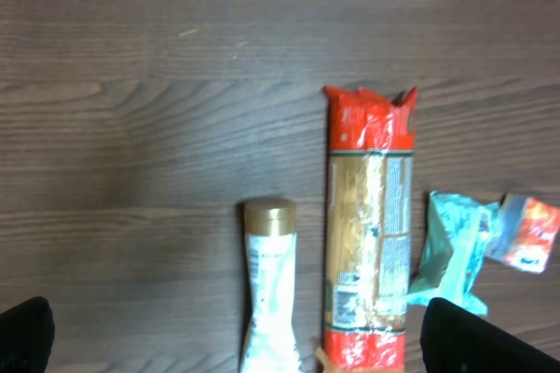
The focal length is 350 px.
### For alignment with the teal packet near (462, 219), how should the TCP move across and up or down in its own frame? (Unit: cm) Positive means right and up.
23.7, -10.8

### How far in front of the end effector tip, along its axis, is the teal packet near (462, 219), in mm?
240

